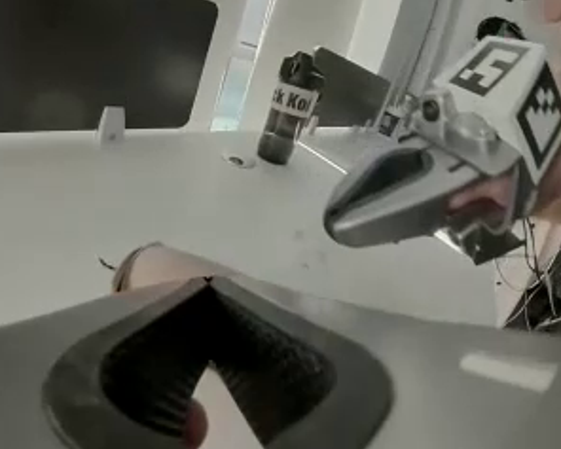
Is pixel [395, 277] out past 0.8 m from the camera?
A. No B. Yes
A.
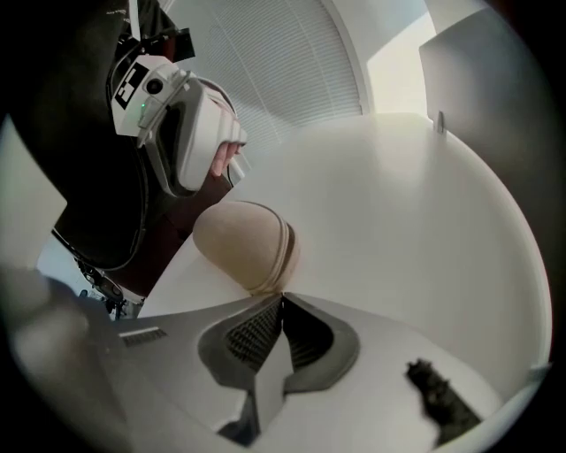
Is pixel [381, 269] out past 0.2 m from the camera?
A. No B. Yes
A.
